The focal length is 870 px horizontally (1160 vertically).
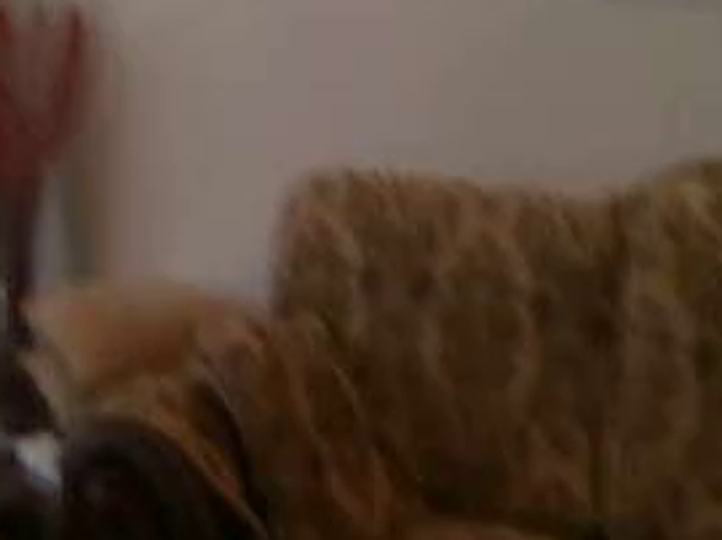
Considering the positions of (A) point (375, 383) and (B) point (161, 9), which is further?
(B) point (161, 9)

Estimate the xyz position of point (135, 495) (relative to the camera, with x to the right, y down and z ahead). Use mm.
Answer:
(-359, 269, 1356)

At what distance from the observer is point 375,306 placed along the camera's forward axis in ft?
5.97

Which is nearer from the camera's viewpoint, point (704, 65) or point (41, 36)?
point (704, 65)

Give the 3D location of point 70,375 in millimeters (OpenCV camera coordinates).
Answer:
(-597, 162, 1762)

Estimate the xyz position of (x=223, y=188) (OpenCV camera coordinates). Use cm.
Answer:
(-35.8, -15.8, 227.0)

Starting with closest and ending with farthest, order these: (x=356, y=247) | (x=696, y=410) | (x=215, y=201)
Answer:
(x=696, y=410) → (x=356, y=247) → (x=215, y=201)

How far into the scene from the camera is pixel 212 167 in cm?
227.8

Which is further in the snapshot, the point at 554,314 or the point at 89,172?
the point at 89,172

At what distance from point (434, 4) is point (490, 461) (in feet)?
2.74

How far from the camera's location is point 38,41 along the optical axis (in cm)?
231.5

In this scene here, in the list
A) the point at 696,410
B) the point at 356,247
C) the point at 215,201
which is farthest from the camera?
the point at 215,201

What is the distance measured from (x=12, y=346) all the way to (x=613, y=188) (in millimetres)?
1530

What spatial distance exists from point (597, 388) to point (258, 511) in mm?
701

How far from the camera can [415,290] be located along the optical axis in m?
1.80

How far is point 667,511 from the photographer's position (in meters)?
1.63

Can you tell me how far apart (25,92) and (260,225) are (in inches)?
26.83

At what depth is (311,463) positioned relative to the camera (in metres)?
1.47

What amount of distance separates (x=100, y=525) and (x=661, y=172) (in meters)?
1.30

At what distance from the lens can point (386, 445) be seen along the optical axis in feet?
5.81

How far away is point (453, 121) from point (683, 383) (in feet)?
2.35

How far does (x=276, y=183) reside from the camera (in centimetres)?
222.4

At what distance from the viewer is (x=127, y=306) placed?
76.17 inches
